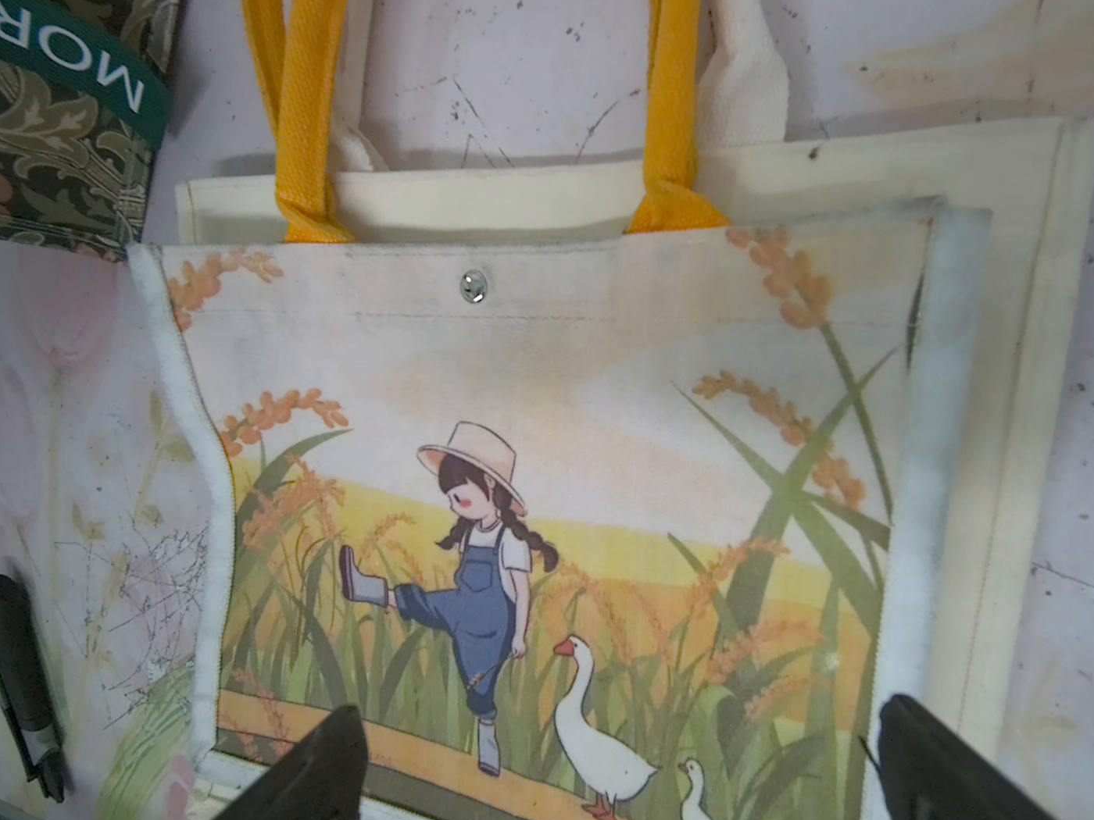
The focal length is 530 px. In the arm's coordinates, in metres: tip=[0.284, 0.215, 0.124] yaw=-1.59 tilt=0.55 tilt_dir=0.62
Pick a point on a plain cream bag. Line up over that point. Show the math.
Plain cream bag: pixel (1043, 380)
Going straight down, the gripper lands at: (710, 581)
Offset right in the image ≈ 0.094 m
Offset up in the image ≈ 0.063 m
Image right, in the arm's axes = (cos(yaw), sin(yaw)) = (cos(-1.59), sin(-1.59)) = (-0.019, -1.000)
Image up, in the arm's axes = (-sin(yaw), cos(yaw)) = (1.000, -0.019)
Move = offset right × image right + offset up × image up = 0.094 × (-0.019, -1.000) + 0.063 × (1.000, -0.019) = (0.061, -0.095) m
Goal = tip + move = (0.284, 0.215) + (0.061, -0.095) = (0.345, 0.120) m
Length of the move = √(0.061² + (-0.095)²) = 0.113 m
Already lined up (within 0.02 m)? 0.113 ≥ 0.02, so no
